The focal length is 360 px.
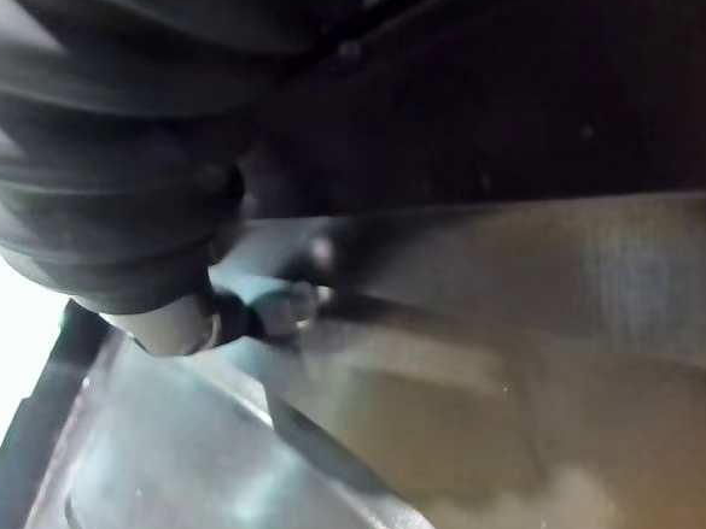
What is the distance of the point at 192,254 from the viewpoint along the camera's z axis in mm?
69

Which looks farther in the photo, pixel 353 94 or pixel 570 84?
pixel 353 94

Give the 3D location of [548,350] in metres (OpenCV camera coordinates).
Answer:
(0.035, 0.015, 0.066)

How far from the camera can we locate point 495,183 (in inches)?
2.99

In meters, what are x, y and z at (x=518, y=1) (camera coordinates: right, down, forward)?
(0.032, -0.051, 0.073)

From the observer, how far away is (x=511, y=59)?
0.07m

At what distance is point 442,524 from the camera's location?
7.2 cm

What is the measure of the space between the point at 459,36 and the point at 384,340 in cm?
6.9

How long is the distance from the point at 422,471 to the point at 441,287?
3.8 centimetres

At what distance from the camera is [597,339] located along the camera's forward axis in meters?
0.06

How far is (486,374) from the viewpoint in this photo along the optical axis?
0.07m

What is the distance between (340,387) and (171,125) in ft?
0.23

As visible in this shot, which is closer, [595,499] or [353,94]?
[595,499]

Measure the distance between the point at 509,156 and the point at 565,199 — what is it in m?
0.01

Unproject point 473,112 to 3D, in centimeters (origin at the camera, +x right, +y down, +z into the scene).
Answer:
(2.5, -3.2, 7.9)

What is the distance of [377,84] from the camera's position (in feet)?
0.30

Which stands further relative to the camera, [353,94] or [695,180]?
[353,94]

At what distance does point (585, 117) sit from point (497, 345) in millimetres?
43

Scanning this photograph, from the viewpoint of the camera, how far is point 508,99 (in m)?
0.07

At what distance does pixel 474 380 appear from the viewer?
7.2cm

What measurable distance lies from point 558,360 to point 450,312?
0.068 ft
